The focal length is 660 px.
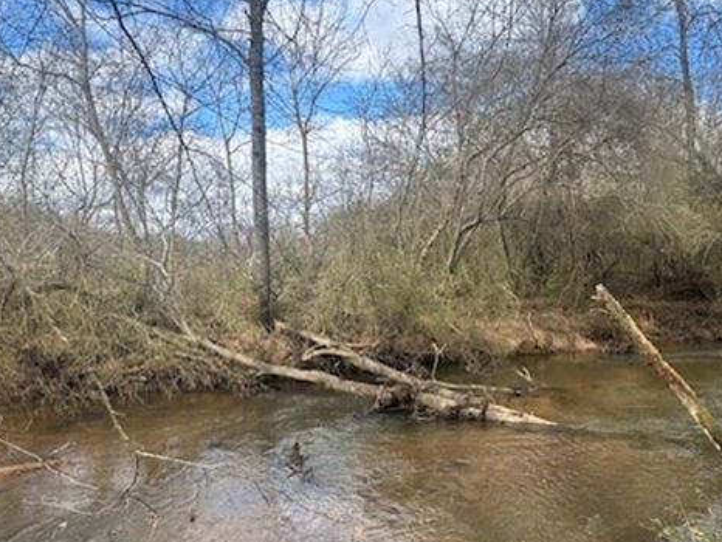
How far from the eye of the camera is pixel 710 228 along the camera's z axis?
53.6 feet

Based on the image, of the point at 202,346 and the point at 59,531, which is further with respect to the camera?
the point at 202,346

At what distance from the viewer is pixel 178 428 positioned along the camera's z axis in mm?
9498

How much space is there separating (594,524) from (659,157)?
13.3 metres

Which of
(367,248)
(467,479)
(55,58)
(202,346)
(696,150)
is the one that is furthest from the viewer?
(696,150)

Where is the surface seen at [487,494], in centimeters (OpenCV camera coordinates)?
(130, 230, 647)

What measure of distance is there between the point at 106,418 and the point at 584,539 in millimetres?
7303

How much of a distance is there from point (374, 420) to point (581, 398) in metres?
3.51

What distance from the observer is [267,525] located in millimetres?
6037

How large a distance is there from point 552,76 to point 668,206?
4702 mm

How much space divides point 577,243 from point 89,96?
1228cm

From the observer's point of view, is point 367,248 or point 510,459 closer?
point 510,459

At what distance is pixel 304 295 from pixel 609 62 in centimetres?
884

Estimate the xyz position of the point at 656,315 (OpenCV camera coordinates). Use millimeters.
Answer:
(8270, 1220, 17451)

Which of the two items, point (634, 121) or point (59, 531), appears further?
point (634, 121)

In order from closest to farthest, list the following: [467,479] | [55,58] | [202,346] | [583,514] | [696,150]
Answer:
1. [55,58]
2. [583,514]
3. [467,479]
4. [202,346]
5. [696,150]

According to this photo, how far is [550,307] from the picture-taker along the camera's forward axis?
16936 mm

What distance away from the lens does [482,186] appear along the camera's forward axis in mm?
16047

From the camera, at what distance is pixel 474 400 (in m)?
9.40

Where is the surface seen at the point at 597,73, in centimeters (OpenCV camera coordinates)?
(550, -456, 1503)

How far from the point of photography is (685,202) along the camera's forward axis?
16528 millimetres

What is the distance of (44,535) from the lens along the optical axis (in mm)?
5907

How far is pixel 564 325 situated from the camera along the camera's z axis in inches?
630
